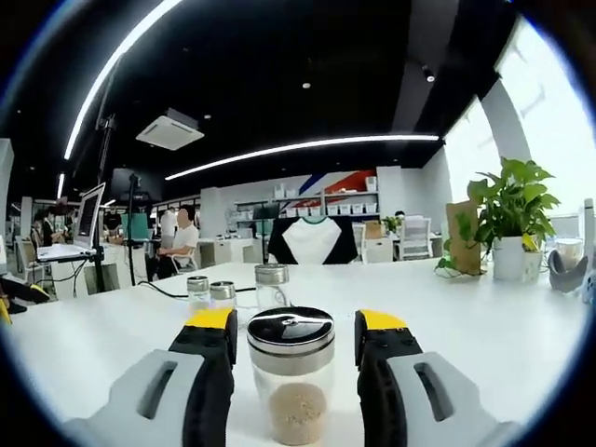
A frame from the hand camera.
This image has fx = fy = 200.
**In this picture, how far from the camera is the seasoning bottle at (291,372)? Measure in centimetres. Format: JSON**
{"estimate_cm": 8.2}

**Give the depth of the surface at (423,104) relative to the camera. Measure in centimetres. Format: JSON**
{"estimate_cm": 237.0}

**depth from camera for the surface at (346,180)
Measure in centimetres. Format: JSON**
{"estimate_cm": 517.6}

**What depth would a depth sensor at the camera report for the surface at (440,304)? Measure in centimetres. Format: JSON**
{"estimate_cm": 32.0}

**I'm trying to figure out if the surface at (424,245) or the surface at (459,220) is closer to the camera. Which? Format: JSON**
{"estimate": "surface at (459,220)"}

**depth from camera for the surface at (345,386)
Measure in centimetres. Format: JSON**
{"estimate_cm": 16.2}

